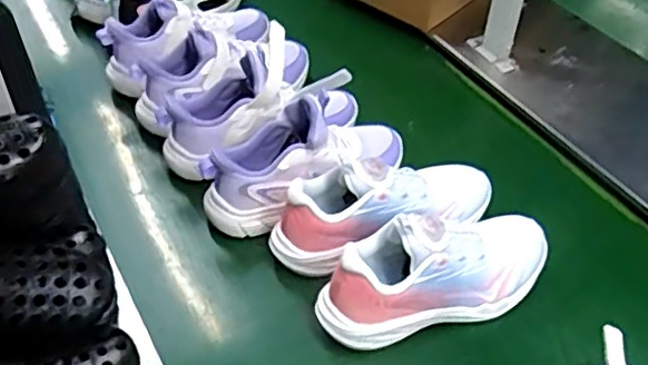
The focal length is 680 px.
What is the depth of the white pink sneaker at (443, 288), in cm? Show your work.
Opposite edges: (314, 304), (548, 242)
True size parallel to the image plane: about 24.3 cm
Size in pixels = sqrt((548 - 314)^2 + (304 - 242)^2) = 242 px
Depth = focal length * true size / size in pixels = 680 * 24.3 / 242 = 68.3 cm
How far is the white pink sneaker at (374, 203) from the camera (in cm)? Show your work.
Opposite edges: (270, 250), (483, 172)
True size parallel to the image plane: about 24.7 cm
Size in pixels = sqrt((483 - 270)^2 + (250 - 172)^2) = 227 px
Depth = focal length * true size / size in pixels = 680 * 24.7 / 227 = 74.0 cm
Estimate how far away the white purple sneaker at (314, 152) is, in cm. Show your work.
Opposite edges: (209, 221), (390, 127)
True size parallel to the image plane: about 23.4 cm
Size in pixels = sqrt((390 - 209)^2 + (221 - 127)^2) = 204 px
Depth = focal length * true size / size in pixels = 680 * 23.4 / 204 = 78.0 cm
